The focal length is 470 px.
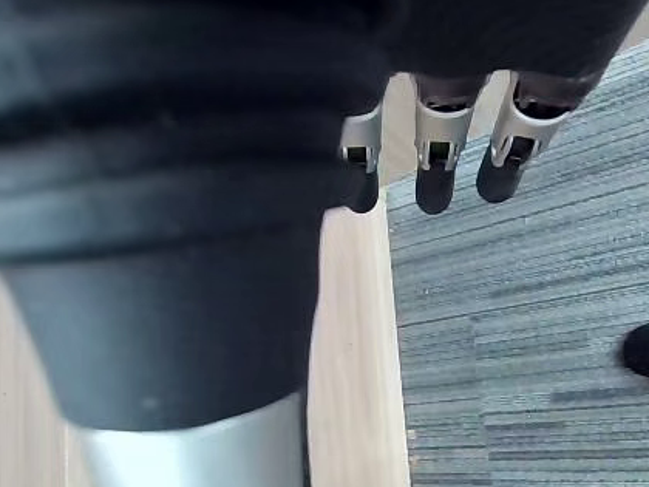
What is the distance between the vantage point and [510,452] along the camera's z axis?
0.554m

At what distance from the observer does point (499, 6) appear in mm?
66

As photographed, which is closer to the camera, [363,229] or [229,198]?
[229,198]

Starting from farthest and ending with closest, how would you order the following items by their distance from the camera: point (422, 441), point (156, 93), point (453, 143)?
point (422, 441) > point (453, 143) > point (156, 93)

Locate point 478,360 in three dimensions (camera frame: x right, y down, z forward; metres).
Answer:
(0.210, 0.160, 0.610)

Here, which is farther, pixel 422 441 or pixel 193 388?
pixel 422 441

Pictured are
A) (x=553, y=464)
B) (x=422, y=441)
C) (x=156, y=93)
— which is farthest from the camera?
(x=422, y=441)

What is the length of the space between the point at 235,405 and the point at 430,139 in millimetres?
123

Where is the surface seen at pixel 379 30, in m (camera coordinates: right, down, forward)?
(0.007, -0.027, 0.063)

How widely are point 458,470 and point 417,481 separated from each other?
6.4 cm

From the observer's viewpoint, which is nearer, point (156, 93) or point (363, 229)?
point (156, 93)

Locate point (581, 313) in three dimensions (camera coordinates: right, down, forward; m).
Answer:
(0.319, 0.084, 0.548)

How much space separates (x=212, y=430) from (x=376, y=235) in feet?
2.245

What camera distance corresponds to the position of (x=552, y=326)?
22.22 inches

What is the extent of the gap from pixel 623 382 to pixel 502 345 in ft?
0.484

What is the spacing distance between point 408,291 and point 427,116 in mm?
581

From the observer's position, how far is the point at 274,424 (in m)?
0.062

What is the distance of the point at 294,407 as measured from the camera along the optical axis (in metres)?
0.066

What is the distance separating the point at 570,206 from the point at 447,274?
0.607ft

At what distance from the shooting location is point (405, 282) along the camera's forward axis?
0.708m

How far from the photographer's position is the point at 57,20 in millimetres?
47

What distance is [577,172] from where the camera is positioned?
0.594m

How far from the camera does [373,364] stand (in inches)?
25.02
